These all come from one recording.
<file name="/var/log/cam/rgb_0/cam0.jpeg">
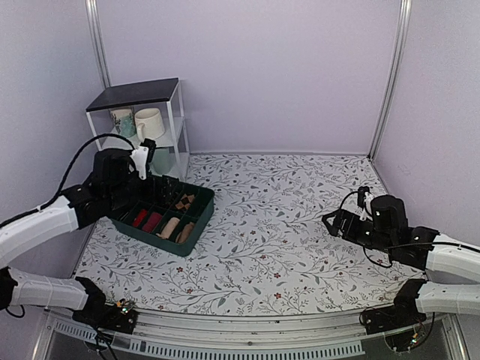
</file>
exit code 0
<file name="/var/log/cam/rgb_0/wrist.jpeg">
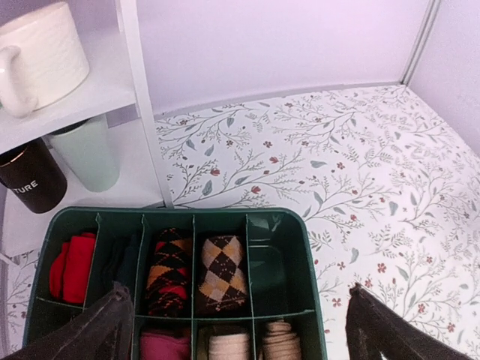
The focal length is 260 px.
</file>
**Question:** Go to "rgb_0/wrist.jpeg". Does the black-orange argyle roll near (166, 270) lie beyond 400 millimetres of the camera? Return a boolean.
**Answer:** False

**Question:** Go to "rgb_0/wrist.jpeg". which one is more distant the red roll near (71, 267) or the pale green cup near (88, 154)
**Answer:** pale green cup

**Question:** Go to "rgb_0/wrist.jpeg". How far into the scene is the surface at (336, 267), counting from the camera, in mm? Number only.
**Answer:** 325

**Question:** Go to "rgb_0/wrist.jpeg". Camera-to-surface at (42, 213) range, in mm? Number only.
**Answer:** 313

